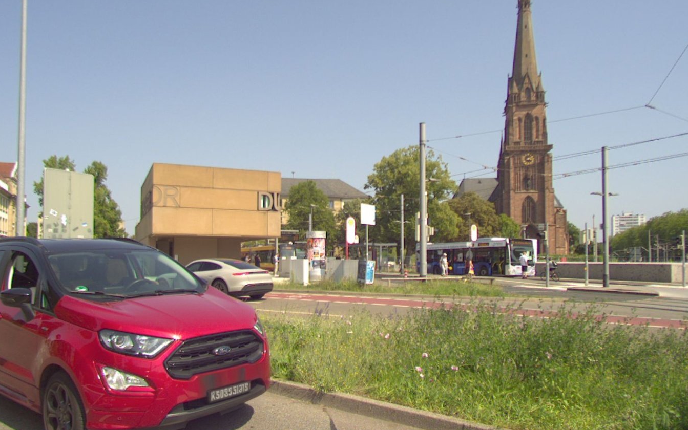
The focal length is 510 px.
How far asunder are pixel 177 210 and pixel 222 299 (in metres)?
31.6

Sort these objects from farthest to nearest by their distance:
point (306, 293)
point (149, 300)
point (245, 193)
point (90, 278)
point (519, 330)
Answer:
point (245, 193)
point (306, 293)
point (519, 330)
point (90, 278)
point (149, 300)

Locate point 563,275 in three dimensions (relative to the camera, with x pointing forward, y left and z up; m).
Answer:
(45.33, -18.82, -5.14)

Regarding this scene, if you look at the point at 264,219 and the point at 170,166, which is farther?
the point at 264,219

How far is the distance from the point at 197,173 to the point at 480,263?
867 inches

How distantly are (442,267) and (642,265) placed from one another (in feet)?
48.1

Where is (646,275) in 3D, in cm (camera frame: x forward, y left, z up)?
(3877, -2192, -436)

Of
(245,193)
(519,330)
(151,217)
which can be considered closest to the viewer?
(519,330)

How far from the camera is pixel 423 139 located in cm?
2256

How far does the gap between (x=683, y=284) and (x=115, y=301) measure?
1578 inches

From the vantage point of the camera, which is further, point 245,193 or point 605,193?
point 245,193

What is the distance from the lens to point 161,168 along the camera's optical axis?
3396cm

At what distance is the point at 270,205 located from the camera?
122ft

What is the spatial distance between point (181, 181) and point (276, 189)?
6888 millimetres

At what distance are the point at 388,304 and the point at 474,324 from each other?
942cm

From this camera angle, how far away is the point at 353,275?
2133 cm

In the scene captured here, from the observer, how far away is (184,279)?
4964 mm

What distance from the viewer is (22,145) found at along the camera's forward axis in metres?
12.6

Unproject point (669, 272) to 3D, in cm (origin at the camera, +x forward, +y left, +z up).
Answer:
(3738, -2262, -396)

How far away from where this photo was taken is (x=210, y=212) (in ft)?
115

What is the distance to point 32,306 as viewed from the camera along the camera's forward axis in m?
3.87

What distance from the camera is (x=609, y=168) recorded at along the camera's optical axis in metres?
27.5

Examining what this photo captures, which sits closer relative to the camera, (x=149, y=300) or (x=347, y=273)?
(x=149, y=300)
